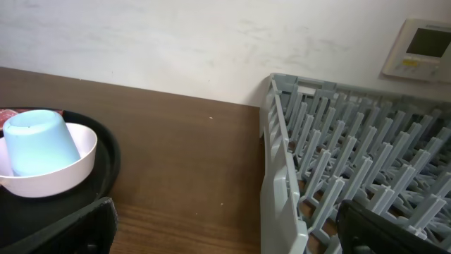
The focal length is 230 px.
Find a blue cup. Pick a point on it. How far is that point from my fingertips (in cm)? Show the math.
Where the fingertips would meet: pixel (222, 210), depth ≈ 9.5 cm
Blue cup: pixel (43, 152), depth ≈ 25.9 cm
Ahead = object depth - fingertip depth = 25.9 - 9.5 = 16.4 cm
Right of the fingertips ≈ -20.6 cm
Down from the fingertips ≈ -0.5 cm
Straight-line distance = √(ahead² + right² + down²) = √(16.4² + (-20.6)² + (-0.5)²) = 26.3 cm
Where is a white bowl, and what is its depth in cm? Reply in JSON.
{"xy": [43, 185], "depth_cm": 26.2}
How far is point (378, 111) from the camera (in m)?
0.51
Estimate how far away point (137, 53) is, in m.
0.58
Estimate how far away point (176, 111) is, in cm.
54.2
